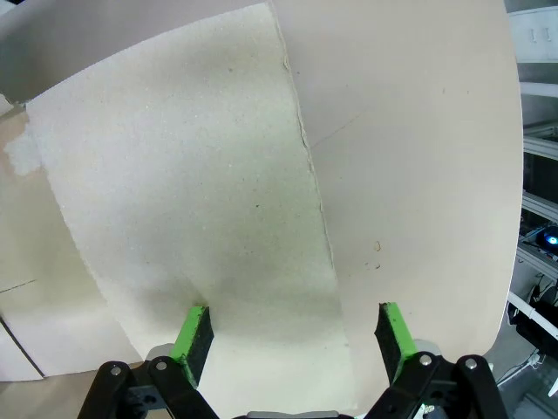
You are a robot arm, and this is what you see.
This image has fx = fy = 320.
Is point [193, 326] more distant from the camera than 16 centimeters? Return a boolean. false
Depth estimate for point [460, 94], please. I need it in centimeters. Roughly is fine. 25
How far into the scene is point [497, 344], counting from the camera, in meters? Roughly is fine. 1.70
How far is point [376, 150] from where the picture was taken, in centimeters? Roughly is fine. 26
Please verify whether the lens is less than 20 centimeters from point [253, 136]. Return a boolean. true
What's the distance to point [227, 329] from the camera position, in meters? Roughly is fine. 0.15
